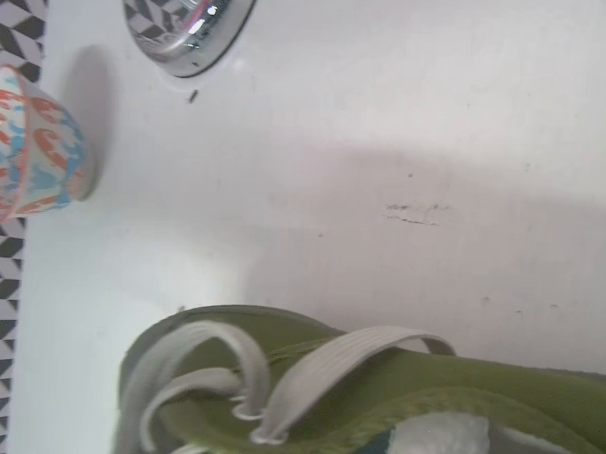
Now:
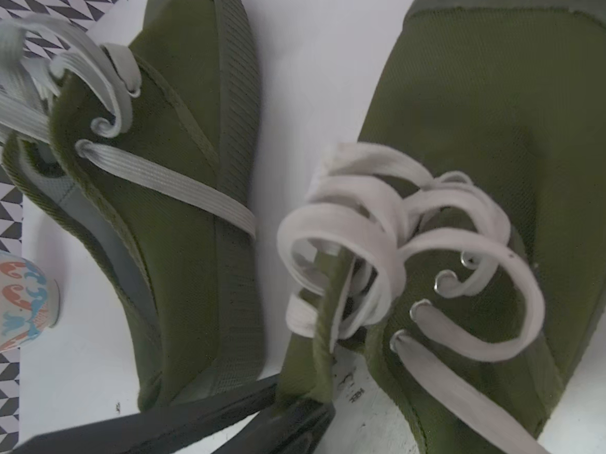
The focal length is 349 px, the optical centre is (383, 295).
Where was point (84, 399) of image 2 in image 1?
[128, 297]
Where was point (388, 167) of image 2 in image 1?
moved
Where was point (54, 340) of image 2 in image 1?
[78, 219]
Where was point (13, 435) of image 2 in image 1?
[5, 324]
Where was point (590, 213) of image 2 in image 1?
out of view
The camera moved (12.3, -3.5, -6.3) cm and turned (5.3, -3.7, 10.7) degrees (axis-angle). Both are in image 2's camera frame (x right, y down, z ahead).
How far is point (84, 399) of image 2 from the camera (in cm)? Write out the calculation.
Same point in image 1: (128, 297)
Lens distortion: small, but non-square pixels can throw off triangulation
Depth ≈ 35.6 cm
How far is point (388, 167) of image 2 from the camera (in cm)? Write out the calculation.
Same point in image 1: it moved, so can't triangulate
Depth ≈ 9.9 cm
